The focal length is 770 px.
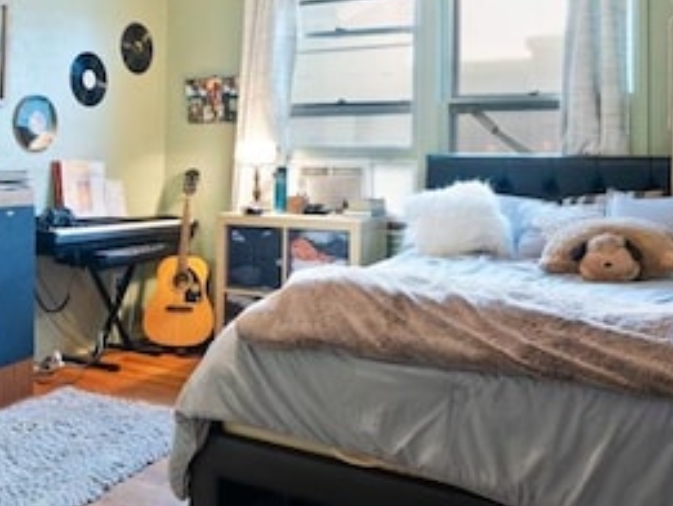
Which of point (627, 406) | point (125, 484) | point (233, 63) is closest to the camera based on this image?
point (627, 406)

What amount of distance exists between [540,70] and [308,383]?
8.43 ft

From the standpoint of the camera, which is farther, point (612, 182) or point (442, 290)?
point (612, 182)

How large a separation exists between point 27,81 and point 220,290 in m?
1.53

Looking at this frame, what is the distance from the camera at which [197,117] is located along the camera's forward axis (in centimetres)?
466

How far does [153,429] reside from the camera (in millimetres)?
3126

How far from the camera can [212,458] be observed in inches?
87.5

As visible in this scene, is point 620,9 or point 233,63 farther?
point 233,63

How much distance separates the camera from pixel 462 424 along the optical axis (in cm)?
194

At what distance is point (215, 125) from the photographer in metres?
4.62

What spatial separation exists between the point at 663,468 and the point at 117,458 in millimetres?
1811

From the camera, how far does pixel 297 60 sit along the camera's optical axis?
14.8 ft

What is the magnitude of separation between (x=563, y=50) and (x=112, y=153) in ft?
8.18

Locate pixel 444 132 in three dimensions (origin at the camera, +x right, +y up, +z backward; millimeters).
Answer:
(549, 657, -4182)

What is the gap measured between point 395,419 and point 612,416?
48 centimetres

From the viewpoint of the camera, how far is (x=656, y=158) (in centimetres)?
375

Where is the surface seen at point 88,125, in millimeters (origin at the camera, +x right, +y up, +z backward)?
(-1413, 722, -4126)

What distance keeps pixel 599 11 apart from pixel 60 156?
110 inches

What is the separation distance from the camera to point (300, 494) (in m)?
2.13

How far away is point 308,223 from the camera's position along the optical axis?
4048 millimetres

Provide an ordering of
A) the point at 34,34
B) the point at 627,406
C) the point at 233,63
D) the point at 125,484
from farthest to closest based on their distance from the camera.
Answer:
the point at 233,63, the point at 34,34, the point at 125,484, the point at 627,406

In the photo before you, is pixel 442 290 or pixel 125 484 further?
pixel 125 484

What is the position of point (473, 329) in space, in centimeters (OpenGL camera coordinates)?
(31, -17, -194)
